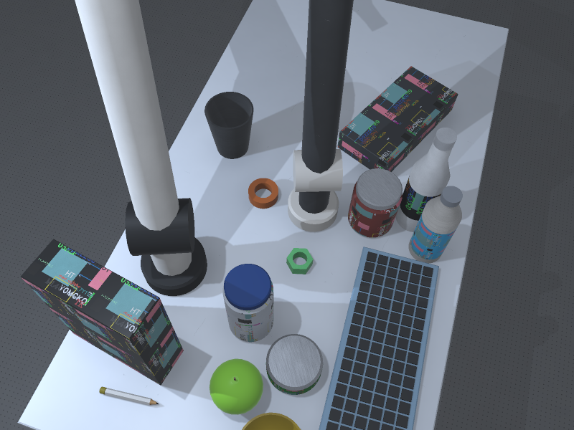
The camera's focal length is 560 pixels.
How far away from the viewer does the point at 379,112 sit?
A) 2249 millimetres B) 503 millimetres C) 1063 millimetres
C) 1063 millimetres

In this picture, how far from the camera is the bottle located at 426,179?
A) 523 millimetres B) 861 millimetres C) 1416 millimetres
B) 861 millimetres

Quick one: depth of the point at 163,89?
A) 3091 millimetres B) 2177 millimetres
B) 2177 millimetres

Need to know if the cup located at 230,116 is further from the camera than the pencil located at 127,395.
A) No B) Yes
B) Yes

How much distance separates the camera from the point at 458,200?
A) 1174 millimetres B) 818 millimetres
B) 818 millimetres

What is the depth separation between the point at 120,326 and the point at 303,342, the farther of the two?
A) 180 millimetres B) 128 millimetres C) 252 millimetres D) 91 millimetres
A) 180 millimetres

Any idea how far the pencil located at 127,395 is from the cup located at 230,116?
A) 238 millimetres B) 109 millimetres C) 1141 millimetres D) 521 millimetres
D) 521 millimetres

